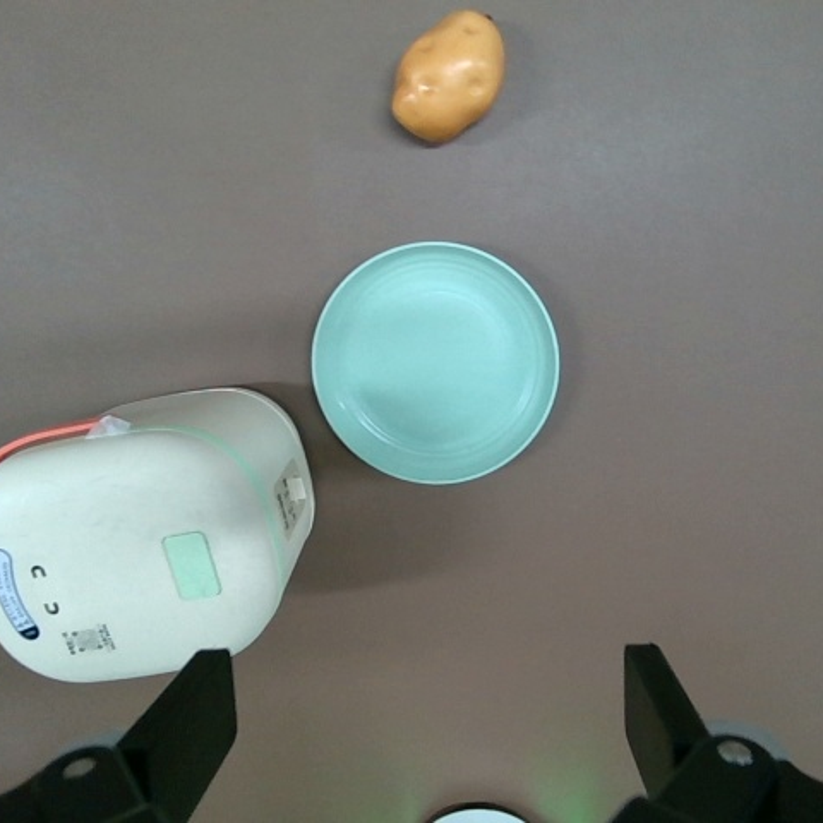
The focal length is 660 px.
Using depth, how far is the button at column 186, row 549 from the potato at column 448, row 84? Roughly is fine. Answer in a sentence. The potato at column 448, row 84 lies at a distance from the button at column 186, row 549 of about 352 millimetres.
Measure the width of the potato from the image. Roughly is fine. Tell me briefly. Edge to edge, the potato spans 90 millimetres.
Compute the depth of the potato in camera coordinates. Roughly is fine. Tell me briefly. The potato appears at a camera distance of 455 millimetres.
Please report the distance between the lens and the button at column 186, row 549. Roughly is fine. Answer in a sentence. The button at column 186, row 549 is at a depth of 399 millimetres.
